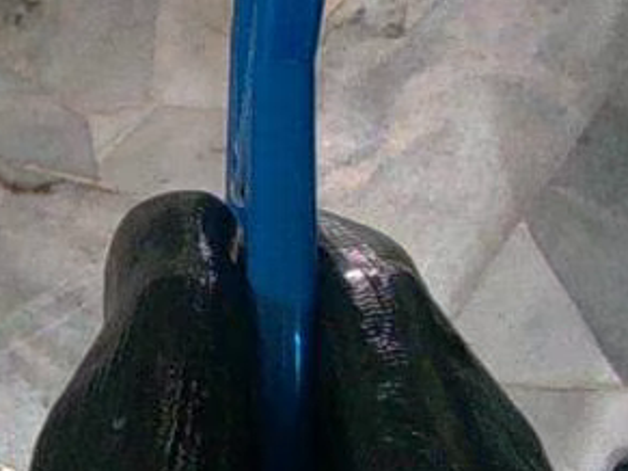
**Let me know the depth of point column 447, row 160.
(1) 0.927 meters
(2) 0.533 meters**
(1)

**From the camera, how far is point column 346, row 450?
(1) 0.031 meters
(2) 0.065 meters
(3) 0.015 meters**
(2)

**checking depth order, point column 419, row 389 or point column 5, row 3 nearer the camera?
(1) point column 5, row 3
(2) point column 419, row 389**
(2)

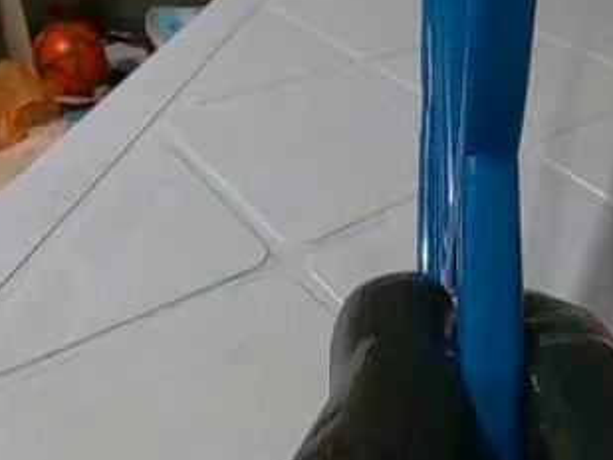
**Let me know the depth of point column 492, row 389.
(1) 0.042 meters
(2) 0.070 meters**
(2)

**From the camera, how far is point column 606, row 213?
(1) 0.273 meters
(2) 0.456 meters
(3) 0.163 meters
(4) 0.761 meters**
(1)

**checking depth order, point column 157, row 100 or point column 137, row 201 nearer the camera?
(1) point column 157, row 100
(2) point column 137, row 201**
(2)

